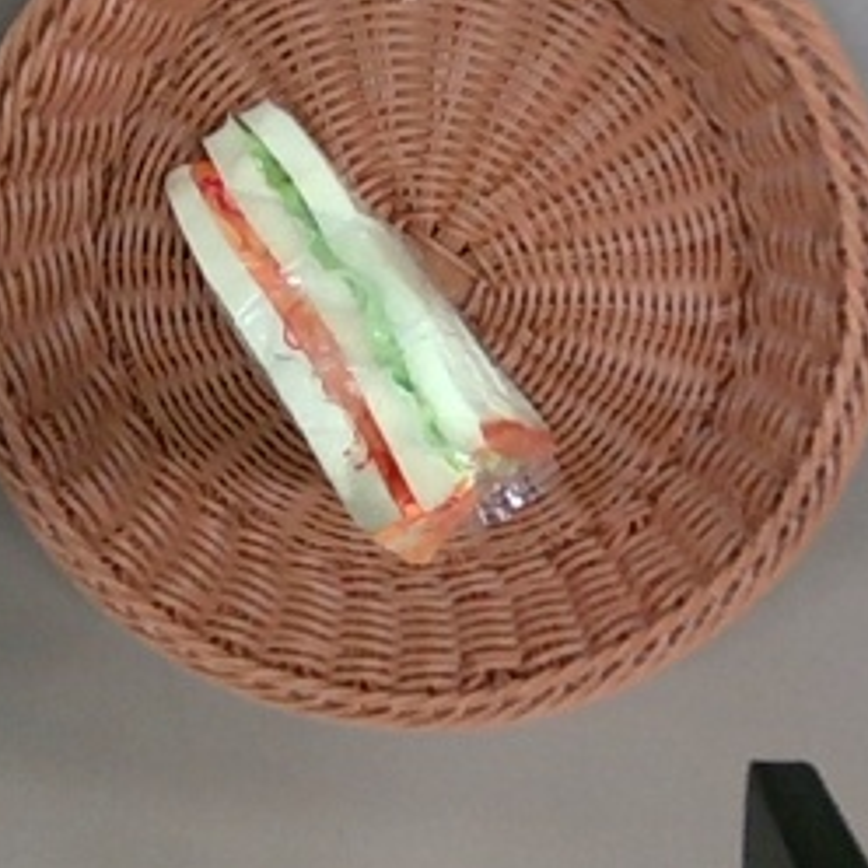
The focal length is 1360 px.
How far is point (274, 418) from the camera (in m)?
0.47
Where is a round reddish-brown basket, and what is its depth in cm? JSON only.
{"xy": [554, 64], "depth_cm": 43.7}
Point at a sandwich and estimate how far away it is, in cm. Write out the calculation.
Position in the image: (421, 432)
Edges: (277, 391), (425, 274)
Span in pixels = sqrt((425 - 277)**2 + (391 - 274)**2) = 189 px
Actual span ~ 5.5 cm
Distance = focal length * actual span / span in pixels = 1360 * 5.5 / 189 = 39.6 cm
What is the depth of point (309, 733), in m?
0.53
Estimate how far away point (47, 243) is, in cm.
44.0
